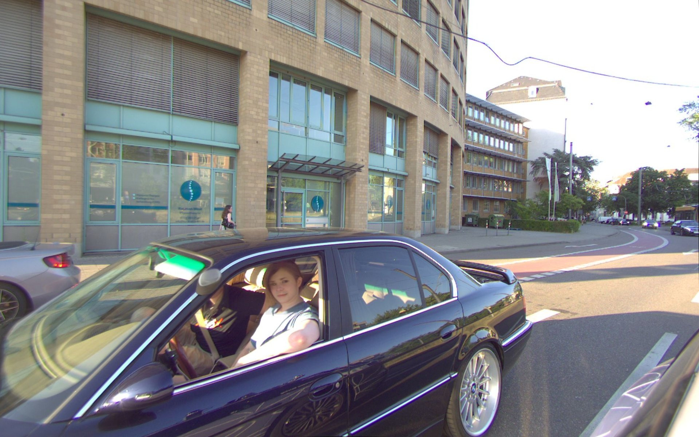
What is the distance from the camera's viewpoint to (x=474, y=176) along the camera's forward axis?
51900 mm

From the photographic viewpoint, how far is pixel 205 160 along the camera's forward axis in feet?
50.7

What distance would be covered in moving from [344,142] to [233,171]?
577 cm

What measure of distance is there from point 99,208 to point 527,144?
6375 centimetres

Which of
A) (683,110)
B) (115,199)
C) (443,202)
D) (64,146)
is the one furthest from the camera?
(683,110)

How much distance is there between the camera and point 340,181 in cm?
1647

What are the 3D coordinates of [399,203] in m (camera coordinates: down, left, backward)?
(-0.62, -3.24, -21.23)

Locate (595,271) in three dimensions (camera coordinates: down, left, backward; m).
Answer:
(1.56, -7.08, -10.23)

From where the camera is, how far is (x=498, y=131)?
52.9 metres

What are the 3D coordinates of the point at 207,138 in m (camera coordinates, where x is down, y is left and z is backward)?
(-2.56, 4.82, -12.69)

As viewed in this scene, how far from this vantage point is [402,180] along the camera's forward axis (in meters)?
21.3

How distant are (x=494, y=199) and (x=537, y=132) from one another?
17334 mm

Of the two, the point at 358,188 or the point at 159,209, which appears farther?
the point at 358,188

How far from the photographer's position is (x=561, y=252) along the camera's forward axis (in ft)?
53.7

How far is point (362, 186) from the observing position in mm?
16813

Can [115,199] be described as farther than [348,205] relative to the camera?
No

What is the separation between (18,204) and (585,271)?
15.8 m

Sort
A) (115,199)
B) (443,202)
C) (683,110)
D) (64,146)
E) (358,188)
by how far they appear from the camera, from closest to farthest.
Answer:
1. (64,146)
2. (115,199)
3. (358,188)
4. (443,202)
5. (683,110)

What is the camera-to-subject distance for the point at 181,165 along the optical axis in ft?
40.1

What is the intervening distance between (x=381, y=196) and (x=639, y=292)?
1289 cm

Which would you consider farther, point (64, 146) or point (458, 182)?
point (458, 182)

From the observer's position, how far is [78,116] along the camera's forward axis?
994cm

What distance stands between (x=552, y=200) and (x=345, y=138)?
36447mm
